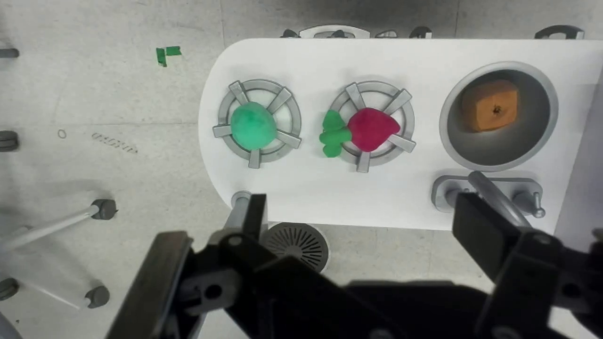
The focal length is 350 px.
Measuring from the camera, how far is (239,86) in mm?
516

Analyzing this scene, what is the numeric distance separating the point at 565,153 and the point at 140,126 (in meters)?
1.06

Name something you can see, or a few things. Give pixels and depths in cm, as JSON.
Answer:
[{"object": "orange-brown block", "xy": [495, 106], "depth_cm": 51.1}, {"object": "round sink", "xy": [444, 117], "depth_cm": 51.5}]

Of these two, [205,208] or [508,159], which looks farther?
[205,208]

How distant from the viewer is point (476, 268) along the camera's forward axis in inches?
43.89

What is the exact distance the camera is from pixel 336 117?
0.51 m

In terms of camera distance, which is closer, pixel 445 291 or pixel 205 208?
pixel 445 291

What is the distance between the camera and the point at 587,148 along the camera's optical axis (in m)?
0.49

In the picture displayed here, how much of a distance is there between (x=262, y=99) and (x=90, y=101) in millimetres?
793

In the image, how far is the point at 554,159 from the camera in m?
0.52

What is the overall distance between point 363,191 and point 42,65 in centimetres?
105.8

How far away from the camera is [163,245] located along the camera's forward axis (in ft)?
0.35

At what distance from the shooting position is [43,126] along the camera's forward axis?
43.69 inches

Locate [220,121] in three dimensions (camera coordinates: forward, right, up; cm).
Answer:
(56.5, -13.3, 8.0)

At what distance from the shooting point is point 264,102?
1.780 ft

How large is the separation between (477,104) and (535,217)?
21.1cm

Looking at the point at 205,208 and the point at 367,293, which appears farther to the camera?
the point at 205,208

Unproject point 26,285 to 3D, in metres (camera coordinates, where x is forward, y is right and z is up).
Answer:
(1.351, -1.075, -0.450)
